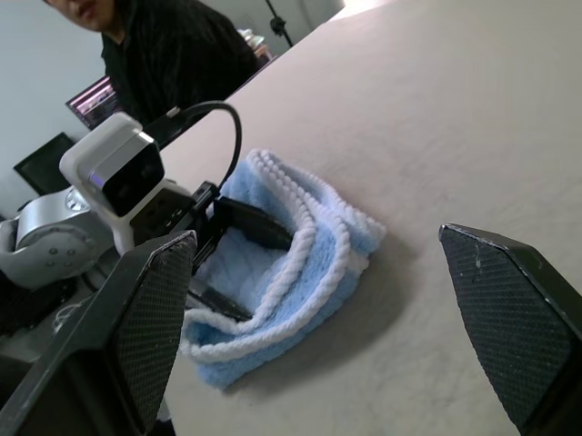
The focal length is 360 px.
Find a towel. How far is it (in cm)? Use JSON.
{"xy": [300, 273], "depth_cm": 19.1}
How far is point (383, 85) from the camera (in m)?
0.352
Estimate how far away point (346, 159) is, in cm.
29.3
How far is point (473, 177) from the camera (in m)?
0.203
